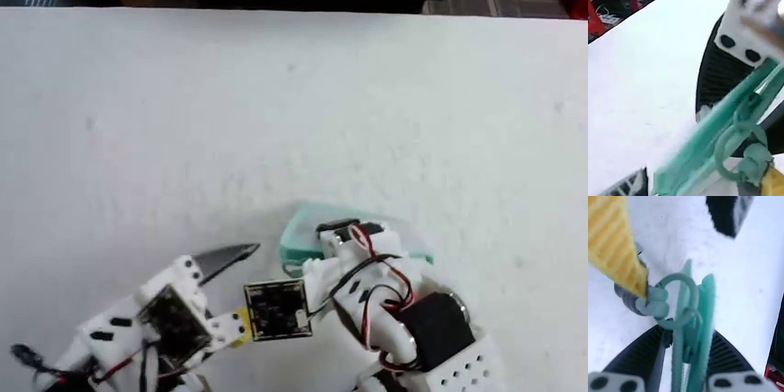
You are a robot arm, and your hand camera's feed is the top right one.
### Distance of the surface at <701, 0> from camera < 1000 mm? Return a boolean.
true

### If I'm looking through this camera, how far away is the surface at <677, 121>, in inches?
around 16.0 in

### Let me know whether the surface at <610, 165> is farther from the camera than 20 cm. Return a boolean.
true

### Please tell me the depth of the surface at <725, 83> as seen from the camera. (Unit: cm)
around 16.5 cm

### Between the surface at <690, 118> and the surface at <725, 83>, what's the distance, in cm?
around 24.4 cm

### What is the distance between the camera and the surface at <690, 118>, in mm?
around 408 mm

